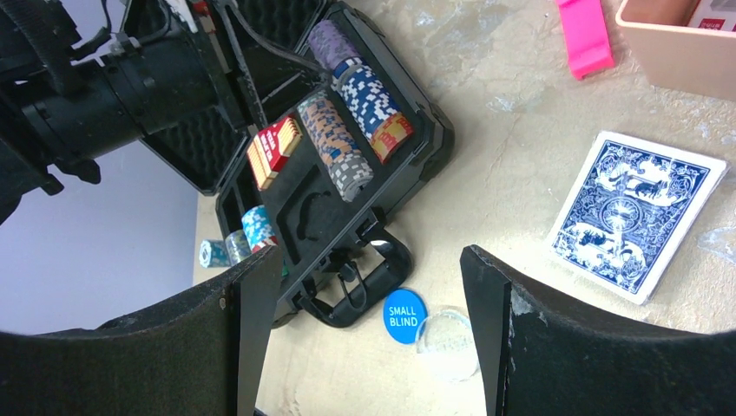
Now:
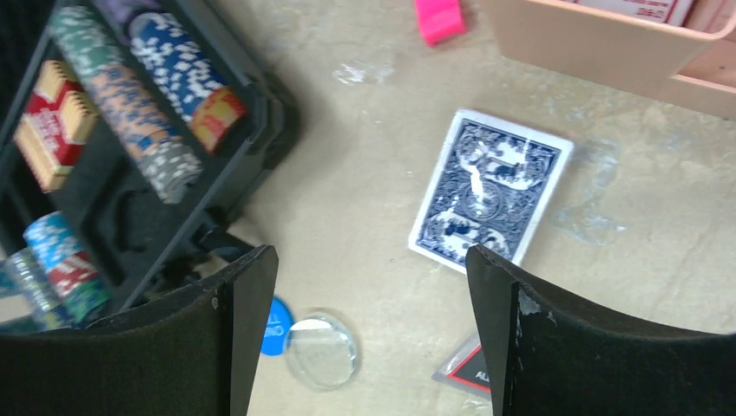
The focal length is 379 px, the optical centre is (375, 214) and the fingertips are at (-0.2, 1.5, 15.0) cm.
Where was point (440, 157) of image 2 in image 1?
[580, 174]
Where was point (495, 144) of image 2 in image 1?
[637, 162]
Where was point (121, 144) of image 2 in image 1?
[319, 154]
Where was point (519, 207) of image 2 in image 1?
[660, 222]
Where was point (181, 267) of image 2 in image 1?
[343, 255]
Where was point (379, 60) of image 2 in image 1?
[529, 92]
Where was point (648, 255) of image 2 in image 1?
out of view
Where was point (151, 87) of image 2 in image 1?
[344, 114]
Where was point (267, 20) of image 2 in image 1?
[435, 64]
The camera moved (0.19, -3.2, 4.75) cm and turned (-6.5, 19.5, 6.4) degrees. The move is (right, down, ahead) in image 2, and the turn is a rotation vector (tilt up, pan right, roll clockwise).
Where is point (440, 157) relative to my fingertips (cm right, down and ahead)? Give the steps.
Same point in image 1: (580, 174)
Lens distortion: small
Corrected for the turn = (580, 174) rotated by (6.5, -19.5, -6.4) degrees = (430, 122)
Shift in y = 122 - 157 = -35 px
Pixels from centre = 122 - 214 = -92 px
Depth = (focal length * move down - pixels from centre * move ahead) / shift = (379 * (-3.2) - (-92) * 4.75) / (-35) = (-1212.8 - (-437)) / (-35) = -775.8 / (-35) = 22.2 cm
Right of the camera = (x - centre x) * depth / focal length = (440 - 375) * 22.2 / 379 = 3.8 cm
Down from the camera = (y - centre y) * depth / focal length = (157 - 214) * 22.2 / 379 = -3.3 cm
Offset = (right, down, depth) - fingertips = (3.8, -3.3, 22.2) - (-0.2, 1.5, 15.0) = (4.0, -4.8, 7.2) cm
Would the fingertips close on that exact spot? no
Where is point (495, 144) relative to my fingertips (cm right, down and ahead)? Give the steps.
Same point in image 1: (637, 162)
Lens distortion: small
Corrected for the turn = (637, 162) rotated by (6.5, -19.5, -6.4) degrees = (473, 109)
Shift in y = 109 - 144 = -35 px
Pixels from centre = 109 - 214 = -105 px
Depth = (focal length * move down - pixels from centre * move ahead) / shift = (379 * (-3.2) - (-105) * 4.75) / (-35) = (-1212.8 - (-498.75)) / (-35) = -714.05 / (-35) = 20.4 cm
Right of the camera = (x - centre x) * depth / focal length = (495 - 375) * 20.4 / 379 = 6.5 cm
Down from the camera = (y - centre y) * depth / focal length = (144 - 214) * 20.4 / 379 = -3.8 cm
Offset = (right, down, depth) - fingertips = (6.5, -3.8, 20.4) - (-0.2, 1.5, 15.0) = (6.7, -5.3, 5.4) cm
Would the fingertips close on that exact spot? no
